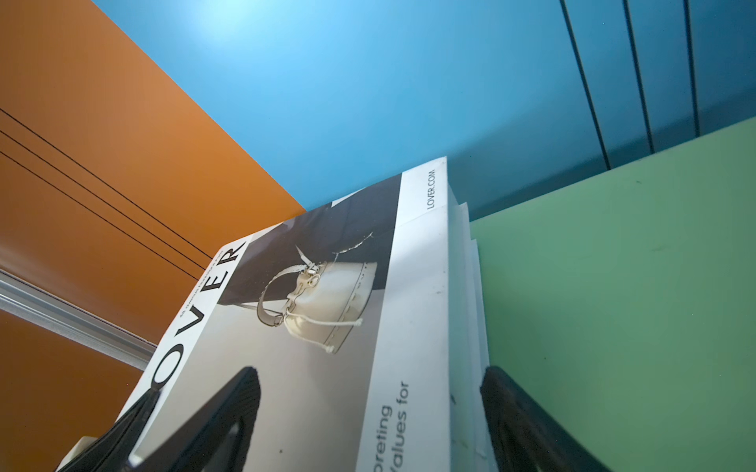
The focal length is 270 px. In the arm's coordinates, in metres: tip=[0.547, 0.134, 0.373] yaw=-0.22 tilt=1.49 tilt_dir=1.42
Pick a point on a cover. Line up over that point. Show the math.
Cover: at (319, 302)
Where the gripper would land: (397, 402)
Error right in the picture: about -0.044 m
Error up in the picture: about 0.064 m
Picture right, in the arm's axes = (cos(yaw), sin(yaw)) = (cos(-0.22), sin(-0.22)) = (0.976, -0.218)
Picture up, in the arm's axes = (-sin(yaw), cos(yaw)) = (0.218, 0.976)
Move = error right * picture right + error up * picture up = -0.044 * (0.976, -0.218) + 0.064 * (0.218, 0.976) = (-0.029, 0.072) m
Goal = tip + move = (0.547, 0.134) + (-0.029, 0.072) = (0.518, 0.206) m
Length of the move = sqrt((-0.029)^2 + 0.072^2) = 0.078 m
Lined up to begin with (within 0.02 m)? 0.078 >= 0.02, so no
